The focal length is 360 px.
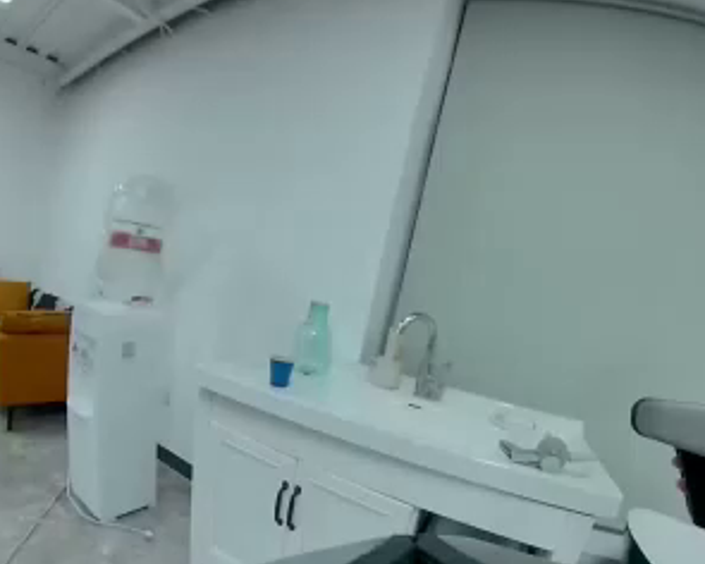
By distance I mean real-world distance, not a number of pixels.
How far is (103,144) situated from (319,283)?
7.989ft

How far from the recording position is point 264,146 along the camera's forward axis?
166.8 cm

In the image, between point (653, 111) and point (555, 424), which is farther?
point (653, 111)

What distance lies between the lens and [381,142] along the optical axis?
4.494 ft

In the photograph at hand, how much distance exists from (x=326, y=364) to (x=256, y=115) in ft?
4.157

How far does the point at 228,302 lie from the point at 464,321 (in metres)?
1.028

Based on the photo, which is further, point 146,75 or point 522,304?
point 146,75

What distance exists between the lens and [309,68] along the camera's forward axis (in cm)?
163.5

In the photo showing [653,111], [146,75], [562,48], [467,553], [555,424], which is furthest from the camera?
[146,75]

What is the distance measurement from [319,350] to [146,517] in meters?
1.084

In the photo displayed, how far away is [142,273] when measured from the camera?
1.332 m

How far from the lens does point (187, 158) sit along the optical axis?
1956mm

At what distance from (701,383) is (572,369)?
18.18 inches

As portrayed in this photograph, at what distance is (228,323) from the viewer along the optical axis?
5.239 ft

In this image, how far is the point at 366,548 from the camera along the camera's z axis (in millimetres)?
83

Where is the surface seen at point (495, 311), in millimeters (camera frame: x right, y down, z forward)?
(503, 94, 1206)

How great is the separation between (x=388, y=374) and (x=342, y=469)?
431 millimetres

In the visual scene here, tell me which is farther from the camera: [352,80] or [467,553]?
[352,80]

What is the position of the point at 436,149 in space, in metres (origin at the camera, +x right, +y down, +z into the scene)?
(0.323, -0.544, 1.435)

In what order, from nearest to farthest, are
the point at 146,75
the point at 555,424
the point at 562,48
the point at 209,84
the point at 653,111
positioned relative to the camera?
the point at 555,424 < the point at 653,111 < the point at 562,48 < the point at 209,84 < the point at 146,75

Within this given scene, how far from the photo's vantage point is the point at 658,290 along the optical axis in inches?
37.77

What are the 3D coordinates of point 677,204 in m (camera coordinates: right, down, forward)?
(1.096, -0.330, 0.971)

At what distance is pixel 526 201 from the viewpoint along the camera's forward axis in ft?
4.020
